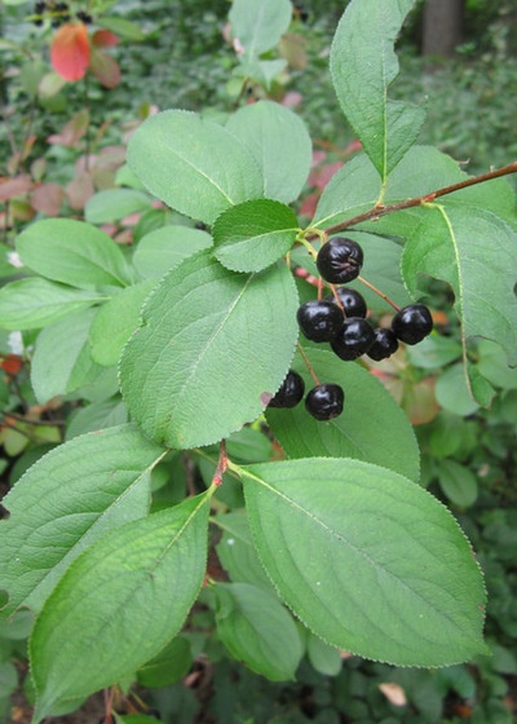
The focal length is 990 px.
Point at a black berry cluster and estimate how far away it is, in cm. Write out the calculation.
Position in the image: (347, 329)
Edge pixels: (312, 414), (362, 250)
Apparent size = √((362 - 312)² + (414 - 250)²) = 171 px
True size ≈ 3.5 cm
Depth = focal length × true size / apparent size = 990 × 3.5 / 171 = 20.3 cm
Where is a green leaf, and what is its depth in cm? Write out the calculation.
Position in the image: (366, 561)
Edge pixels: (244, 468), (485, 649)
Apparent size = √((485 - 244)² + (649 - 468)²) = 301 px
True size ≈ 5.5 cm
Depth = focal length × true size / apparent size = 990 × 5.5 / 301 = 18.1 cm
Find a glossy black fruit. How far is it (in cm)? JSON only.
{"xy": [340, 260], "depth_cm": 19.3}
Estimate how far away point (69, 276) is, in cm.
26.6
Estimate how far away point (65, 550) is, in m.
0.20
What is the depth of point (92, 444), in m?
0.20
